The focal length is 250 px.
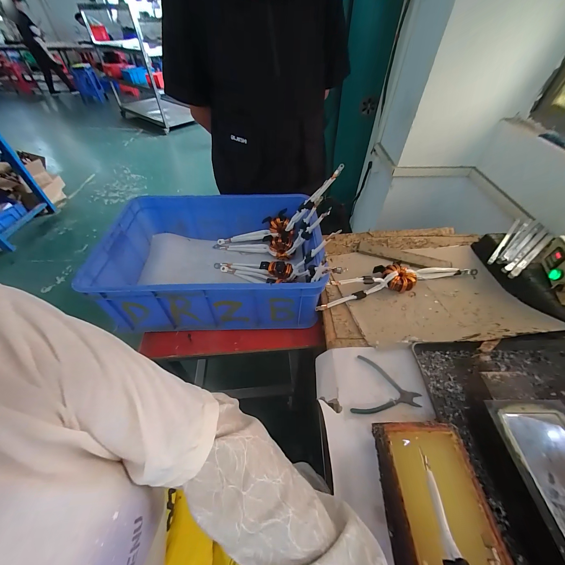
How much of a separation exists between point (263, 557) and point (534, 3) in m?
1.56

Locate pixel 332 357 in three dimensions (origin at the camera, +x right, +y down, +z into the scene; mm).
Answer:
(121, 183, 602)

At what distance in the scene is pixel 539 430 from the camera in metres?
0.42

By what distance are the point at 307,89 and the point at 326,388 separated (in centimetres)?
87.9

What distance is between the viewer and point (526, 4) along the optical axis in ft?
2.67

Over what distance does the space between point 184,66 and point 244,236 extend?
0.59 meters

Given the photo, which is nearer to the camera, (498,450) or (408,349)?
(498,450)

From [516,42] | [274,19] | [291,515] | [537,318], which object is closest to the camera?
[291,515]

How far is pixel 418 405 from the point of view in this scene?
1.698 feet

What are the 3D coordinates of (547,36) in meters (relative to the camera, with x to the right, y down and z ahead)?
(0.939, -0.871, 0.872)

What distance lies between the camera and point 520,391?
0.48 m

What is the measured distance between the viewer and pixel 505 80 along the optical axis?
100.0 cm

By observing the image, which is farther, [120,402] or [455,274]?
[455,274]

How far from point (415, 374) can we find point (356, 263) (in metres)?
0.41

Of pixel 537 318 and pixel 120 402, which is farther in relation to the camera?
pixel 537 318

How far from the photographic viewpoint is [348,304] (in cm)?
73.6

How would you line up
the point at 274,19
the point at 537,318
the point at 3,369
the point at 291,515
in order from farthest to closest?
the point at 537,318, the point at 274,19, the point at 291,515, the point at 3,369

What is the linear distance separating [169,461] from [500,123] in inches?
67.34

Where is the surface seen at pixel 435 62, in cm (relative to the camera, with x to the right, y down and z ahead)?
(58.9, -84.7, 94.6)

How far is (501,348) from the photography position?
60.8 centimetres

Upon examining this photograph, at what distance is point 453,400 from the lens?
0.53m

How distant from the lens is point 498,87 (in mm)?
1024

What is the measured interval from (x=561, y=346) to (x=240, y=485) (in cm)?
82.3
